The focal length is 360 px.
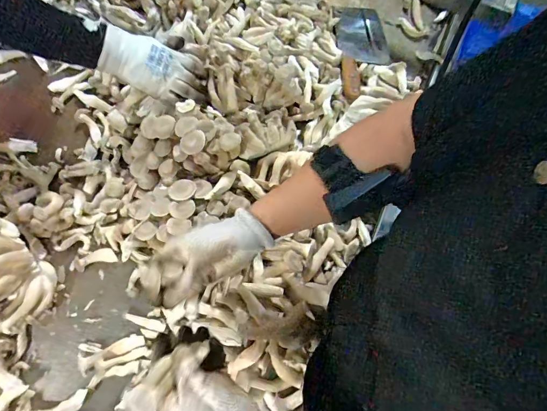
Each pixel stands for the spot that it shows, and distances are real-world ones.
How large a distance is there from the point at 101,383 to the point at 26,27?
1.668ft

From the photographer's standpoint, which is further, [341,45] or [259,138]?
[341,45]

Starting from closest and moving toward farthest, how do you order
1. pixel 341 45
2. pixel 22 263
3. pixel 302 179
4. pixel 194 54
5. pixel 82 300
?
1. pixel 302 179
2. pixel 22 263
3. pixel 82 300
4. pixel 194 54
5. pixel 341 45

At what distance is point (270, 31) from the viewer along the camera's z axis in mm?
700

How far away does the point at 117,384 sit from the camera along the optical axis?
20.34 inches

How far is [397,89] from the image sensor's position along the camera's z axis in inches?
27.76

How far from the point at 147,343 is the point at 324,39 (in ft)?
2.09

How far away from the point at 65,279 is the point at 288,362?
1.190ft

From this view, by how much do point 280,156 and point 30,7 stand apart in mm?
412

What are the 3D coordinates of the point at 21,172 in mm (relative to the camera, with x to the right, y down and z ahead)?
(-428, -56, 600)

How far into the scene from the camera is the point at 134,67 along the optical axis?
1.763 ft

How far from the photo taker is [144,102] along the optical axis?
60.8cm

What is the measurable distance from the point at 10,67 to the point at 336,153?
0.70 m

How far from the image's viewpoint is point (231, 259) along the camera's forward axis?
0.37 m

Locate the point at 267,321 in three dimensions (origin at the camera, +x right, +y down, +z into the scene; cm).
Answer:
(-0.9, 15.5, 50.0)

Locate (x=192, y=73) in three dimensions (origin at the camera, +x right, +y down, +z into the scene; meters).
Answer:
(-0.138, -0.225, 0.603)

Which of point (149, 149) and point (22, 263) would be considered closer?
point (22, 263)

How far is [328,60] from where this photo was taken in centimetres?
70.9

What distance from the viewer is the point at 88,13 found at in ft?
2.48

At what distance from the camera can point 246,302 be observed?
1.628ft

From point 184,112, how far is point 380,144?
0.32m

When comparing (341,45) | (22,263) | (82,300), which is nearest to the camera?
(22,263)

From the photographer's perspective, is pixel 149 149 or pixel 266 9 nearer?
pixel 149 149
